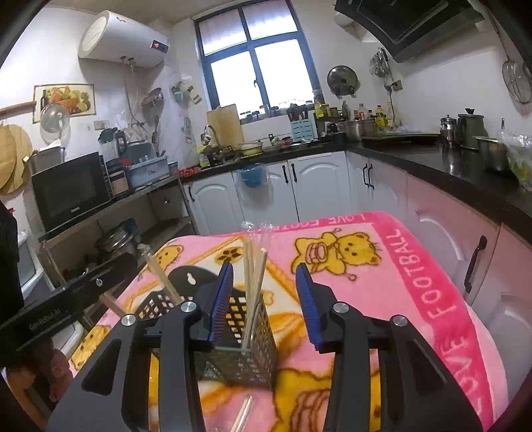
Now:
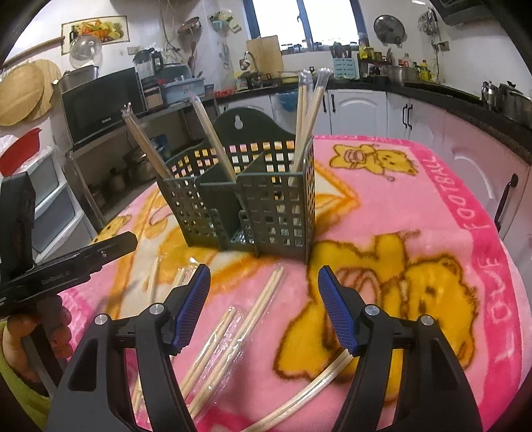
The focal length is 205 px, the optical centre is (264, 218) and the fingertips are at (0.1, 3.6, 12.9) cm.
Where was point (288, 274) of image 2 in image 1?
[257, 400]
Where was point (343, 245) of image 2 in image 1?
[303, 373]
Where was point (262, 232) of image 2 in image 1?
[229, 373]
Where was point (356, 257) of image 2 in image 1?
[315, 381]
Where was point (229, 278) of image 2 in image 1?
[209, 404]
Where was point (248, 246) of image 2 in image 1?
[220, 378]
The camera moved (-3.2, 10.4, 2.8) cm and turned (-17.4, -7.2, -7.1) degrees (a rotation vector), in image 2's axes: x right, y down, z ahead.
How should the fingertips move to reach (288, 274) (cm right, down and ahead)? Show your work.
In image 1: (257, 400)
Lens distortion: too large to triangulate
Depth: about 21.3 cm
Right of the camera: about 2.6 cm
Down from the camera: about 6.0 cm
From the fingertips = (right, down, depth) - fingertips = (2.6, 6.0, 21.3) - (0.1, 3.6, 12.9) = (2.5, 2.4, 8.4) cm
Between the fingers? no
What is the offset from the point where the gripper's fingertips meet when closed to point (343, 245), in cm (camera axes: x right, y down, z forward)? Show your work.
In image 1: (303, 373)
Lens distortion: too large to triangulate
Depth: about 21.5 cm
Right of the camera: about 8.8 cm
Down from the camera: about 3.1 cm
From the fingertips = (right, down, depth) - fingertips = (8.8, 3.1, 21.5) - (0.1, 3.6, 12.9) = (8.7, -0.5, 8.6) cm
Between the fingers? no
